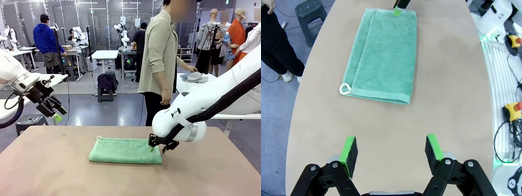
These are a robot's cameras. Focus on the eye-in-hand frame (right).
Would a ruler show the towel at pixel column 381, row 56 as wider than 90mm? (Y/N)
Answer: Y
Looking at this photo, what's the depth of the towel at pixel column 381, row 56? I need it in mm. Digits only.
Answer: 415
